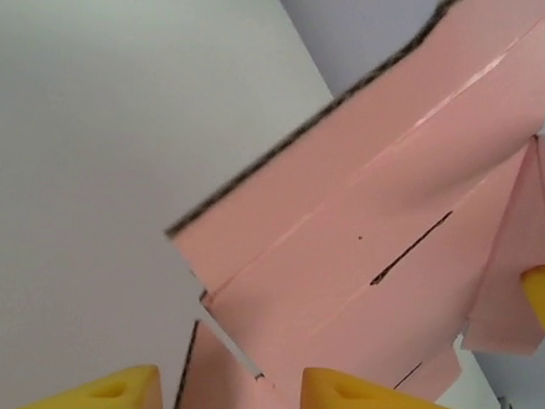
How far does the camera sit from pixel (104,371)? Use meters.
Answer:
0.215 meters.
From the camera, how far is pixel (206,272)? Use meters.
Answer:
0.083 meters.
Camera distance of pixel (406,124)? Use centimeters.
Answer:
9.5 centimeters.
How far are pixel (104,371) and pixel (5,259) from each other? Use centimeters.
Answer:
6.7 centimeters.
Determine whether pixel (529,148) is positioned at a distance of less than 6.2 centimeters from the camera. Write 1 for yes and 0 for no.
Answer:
0
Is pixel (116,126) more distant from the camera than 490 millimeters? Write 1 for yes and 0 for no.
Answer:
0
